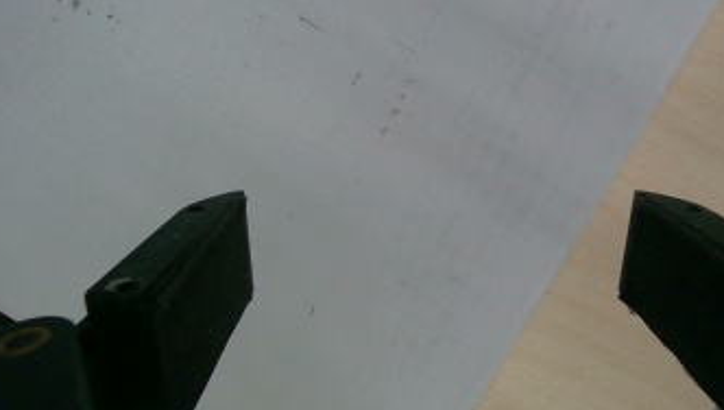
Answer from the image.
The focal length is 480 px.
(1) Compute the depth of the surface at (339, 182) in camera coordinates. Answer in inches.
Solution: 10.4in
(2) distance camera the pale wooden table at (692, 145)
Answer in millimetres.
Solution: 247mm
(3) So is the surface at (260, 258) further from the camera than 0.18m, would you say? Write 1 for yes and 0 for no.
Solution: 1
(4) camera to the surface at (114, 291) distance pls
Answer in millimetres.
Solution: 67mm
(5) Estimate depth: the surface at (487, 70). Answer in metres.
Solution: 0.246m
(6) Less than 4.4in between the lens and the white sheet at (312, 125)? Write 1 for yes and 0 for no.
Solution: 0
